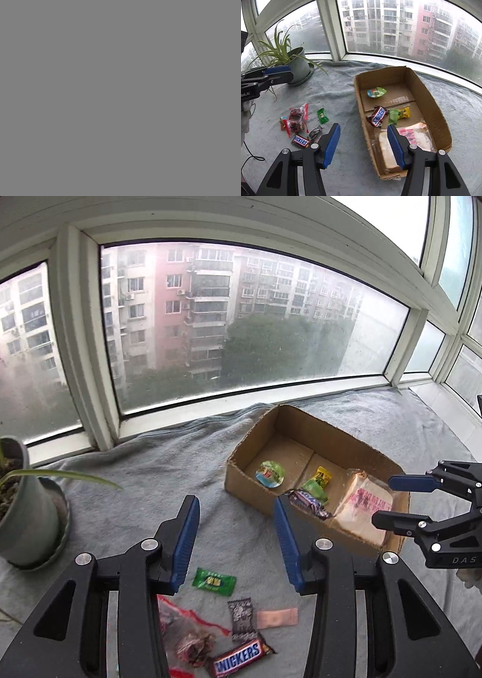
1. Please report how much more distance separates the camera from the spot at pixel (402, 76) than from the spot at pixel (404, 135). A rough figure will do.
123 mm
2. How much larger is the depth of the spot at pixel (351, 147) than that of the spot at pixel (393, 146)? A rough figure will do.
133 mm
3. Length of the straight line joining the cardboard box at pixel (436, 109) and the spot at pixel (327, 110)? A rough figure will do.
288 mm
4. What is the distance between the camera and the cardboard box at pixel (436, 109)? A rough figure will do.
193 mm
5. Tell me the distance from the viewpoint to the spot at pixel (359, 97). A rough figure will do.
242 mm
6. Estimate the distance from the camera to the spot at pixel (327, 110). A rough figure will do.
290 mm
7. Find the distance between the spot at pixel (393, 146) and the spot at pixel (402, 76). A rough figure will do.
265 mm
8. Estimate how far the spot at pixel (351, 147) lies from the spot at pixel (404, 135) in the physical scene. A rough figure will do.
122 mm
